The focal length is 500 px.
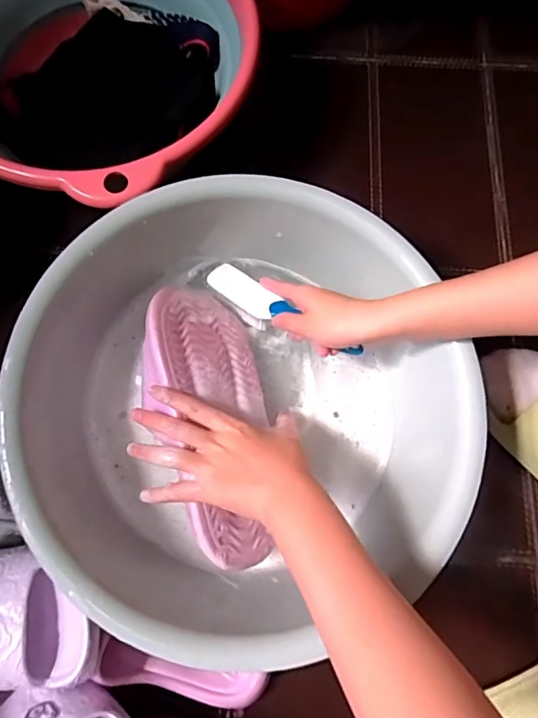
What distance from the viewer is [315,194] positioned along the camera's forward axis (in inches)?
18.01

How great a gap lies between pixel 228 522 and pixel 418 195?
19.35 inches

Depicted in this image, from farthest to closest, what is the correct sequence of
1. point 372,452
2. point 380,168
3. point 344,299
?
point 380,168 → point 372,452 → point 344,299

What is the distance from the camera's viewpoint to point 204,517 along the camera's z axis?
0.432 meters

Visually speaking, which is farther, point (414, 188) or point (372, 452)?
point (414, 188)

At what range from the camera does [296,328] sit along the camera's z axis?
475 mm

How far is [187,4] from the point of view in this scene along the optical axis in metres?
0.571

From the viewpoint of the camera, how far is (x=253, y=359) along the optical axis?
522 millimetres

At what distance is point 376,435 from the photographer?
0.531 meters

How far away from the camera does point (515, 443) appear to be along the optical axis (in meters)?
0.552

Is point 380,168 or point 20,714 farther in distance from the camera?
point 380,168

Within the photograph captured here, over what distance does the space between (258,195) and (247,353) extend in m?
0.160

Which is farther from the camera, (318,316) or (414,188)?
(414,188)

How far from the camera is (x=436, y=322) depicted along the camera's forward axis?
0.403m

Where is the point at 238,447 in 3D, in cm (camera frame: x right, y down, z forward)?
(-2.6, 7.1, 42.2)

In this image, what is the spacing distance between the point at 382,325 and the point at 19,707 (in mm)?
431

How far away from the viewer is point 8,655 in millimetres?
394

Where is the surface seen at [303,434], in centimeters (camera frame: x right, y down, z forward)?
(3.4, 7.4, 52.3)

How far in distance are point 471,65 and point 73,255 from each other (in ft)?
1.928

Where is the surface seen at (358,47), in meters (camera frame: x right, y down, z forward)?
(0.122, -0.423, 0.657)

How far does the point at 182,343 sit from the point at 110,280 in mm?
180

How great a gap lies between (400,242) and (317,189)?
0.089 meters

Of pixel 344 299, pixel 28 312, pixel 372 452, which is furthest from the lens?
pixel 372 452
